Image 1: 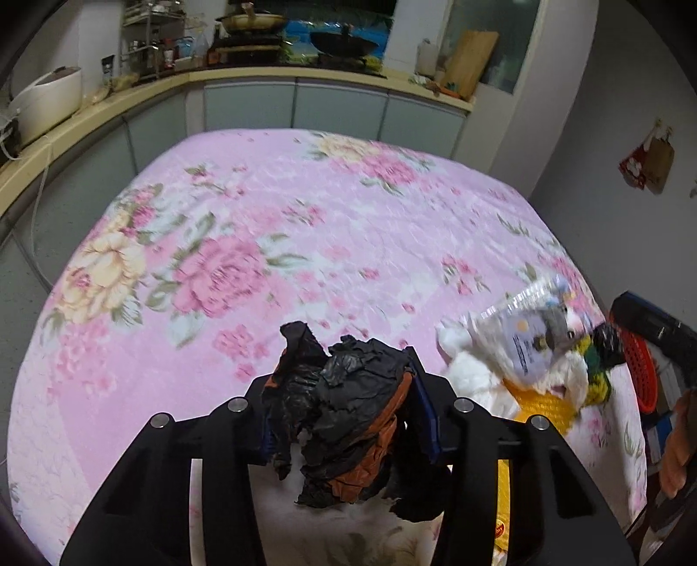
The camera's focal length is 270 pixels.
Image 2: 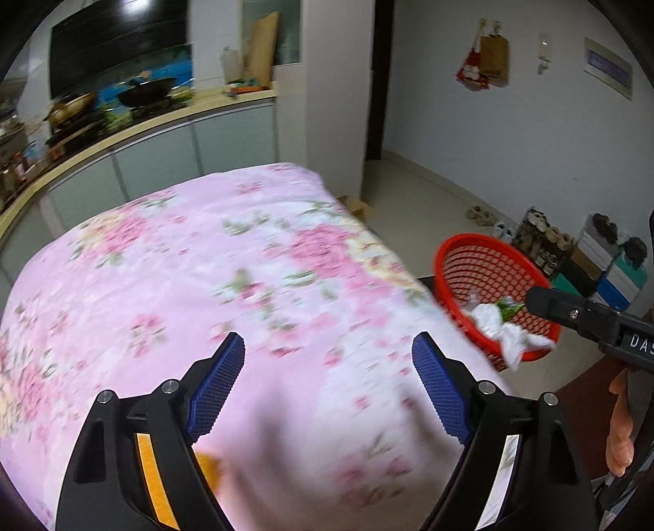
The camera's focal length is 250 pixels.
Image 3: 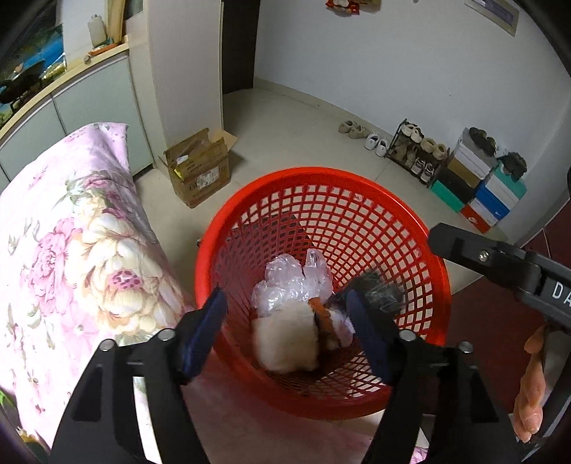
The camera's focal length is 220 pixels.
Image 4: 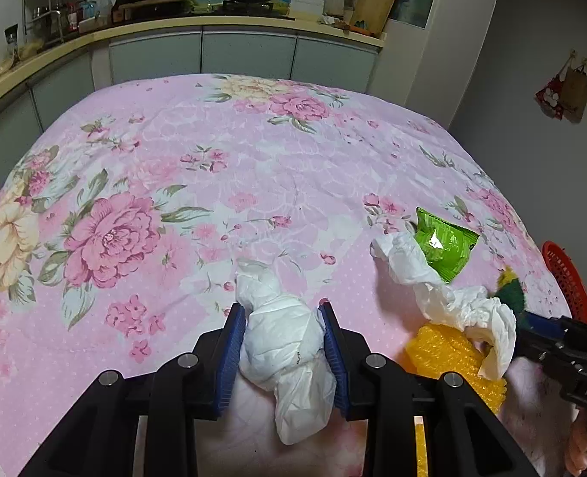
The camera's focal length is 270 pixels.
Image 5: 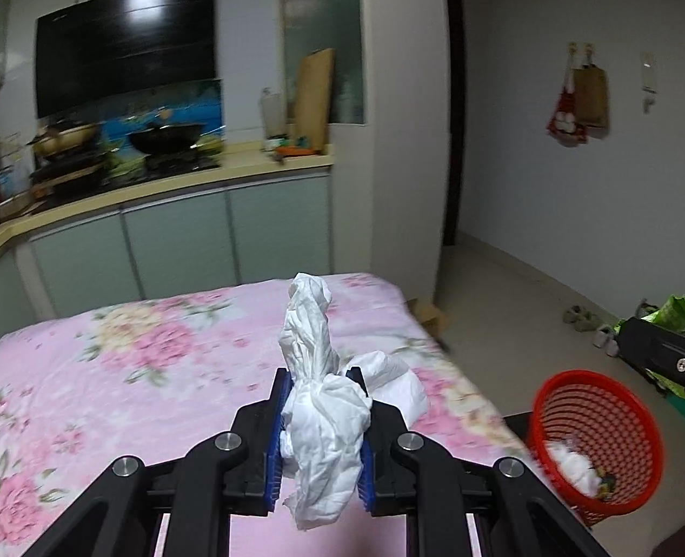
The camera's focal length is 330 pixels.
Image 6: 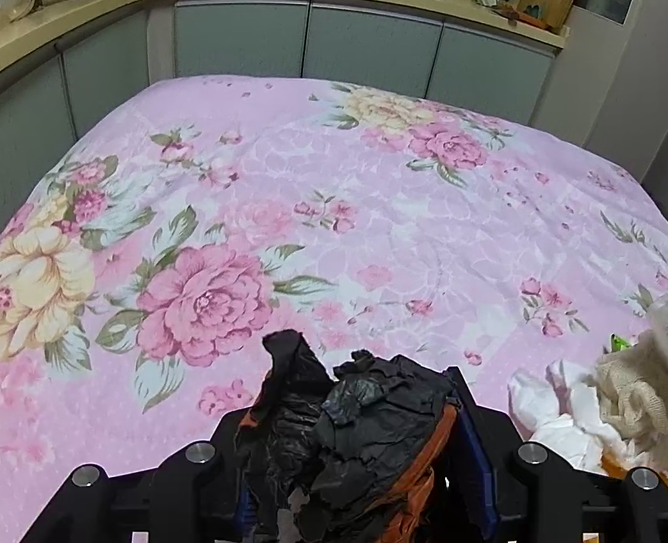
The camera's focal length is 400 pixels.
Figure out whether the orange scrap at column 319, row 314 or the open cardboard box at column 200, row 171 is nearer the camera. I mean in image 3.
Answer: The orange scrap, it seems.
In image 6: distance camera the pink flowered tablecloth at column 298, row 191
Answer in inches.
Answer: Close to 10.9 inches.
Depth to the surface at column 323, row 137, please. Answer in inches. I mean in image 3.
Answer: The surface at column 323, row 137 sits about 56.0 inches away.
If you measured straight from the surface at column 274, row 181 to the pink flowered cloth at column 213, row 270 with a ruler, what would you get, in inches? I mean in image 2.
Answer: Around 8.0 inches, point to point.
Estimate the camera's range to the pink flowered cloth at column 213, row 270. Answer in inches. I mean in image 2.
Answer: 9.5 inches, roughly.
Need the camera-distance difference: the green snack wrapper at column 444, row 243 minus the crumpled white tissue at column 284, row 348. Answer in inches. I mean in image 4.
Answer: The gap is 2.9 inches.
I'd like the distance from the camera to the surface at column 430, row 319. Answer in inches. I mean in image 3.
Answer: Depth: 5.8 inches.
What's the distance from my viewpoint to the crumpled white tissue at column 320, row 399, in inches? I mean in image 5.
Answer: About 3.5 inches from the camera.
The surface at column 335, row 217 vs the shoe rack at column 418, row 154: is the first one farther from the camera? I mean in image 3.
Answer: no
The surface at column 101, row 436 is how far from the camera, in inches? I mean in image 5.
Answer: 9.1 inches from the camera.
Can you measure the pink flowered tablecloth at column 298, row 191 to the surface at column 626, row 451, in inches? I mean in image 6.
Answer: 10.1 inches
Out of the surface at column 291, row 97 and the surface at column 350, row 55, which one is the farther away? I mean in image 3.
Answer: The surface at column 291, row 97, I'd say.
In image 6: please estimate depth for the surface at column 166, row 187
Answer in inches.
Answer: Approximately 10.3 inches.
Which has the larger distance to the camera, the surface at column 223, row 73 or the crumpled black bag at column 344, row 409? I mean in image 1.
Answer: Probably the surface at column 223, row 73.
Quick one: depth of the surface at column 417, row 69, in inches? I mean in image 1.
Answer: It's about 43.5 inches away.
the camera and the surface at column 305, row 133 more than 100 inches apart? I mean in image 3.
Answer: no
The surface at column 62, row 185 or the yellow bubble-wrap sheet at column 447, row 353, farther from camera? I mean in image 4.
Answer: The surface at column 62, row 185 sits farther back.
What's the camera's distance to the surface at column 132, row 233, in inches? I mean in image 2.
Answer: Close to 11.0 inches.
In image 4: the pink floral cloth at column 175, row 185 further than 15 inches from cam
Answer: no
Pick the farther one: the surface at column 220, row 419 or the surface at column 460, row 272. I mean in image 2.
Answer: The surface at column 460, row 272 lies farther out.
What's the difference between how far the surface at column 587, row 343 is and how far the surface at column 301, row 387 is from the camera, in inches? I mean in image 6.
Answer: 4.7 inches, approximately.
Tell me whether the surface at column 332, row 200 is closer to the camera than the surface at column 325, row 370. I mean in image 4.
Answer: no
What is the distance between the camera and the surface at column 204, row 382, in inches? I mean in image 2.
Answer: It's 2.9 inches away.
